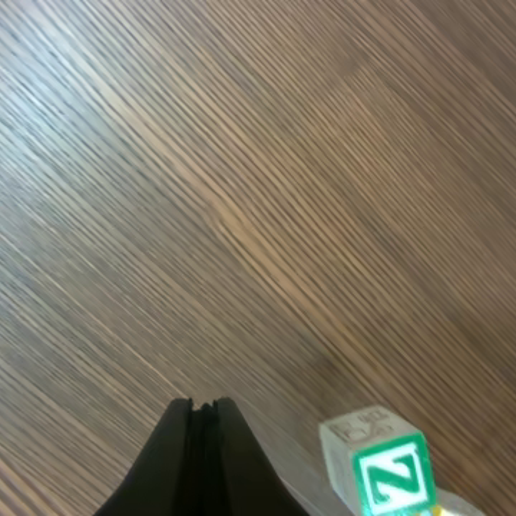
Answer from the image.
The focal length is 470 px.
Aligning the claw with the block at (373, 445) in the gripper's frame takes 6.1 cm right and 6.2 cm down.
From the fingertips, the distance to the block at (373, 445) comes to 10.1 cm.
